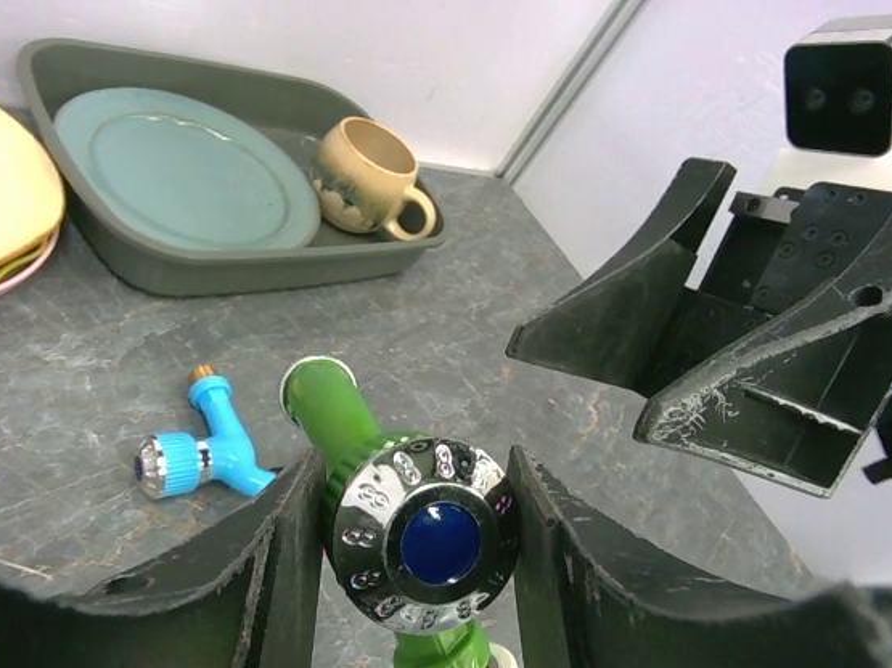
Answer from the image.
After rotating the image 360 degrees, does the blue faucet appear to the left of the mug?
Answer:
Yes
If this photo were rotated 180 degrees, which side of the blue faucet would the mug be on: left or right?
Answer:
Left
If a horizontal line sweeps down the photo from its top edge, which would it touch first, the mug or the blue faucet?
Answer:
The mug
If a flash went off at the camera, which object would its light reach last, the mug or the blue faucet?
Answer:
The mug
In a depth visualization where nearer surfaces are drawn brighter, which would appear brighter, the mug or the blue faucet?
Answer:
The blue faucet
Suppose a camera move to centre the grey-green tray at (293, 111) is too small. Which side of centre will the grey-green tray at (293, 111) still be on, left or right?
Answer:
Left
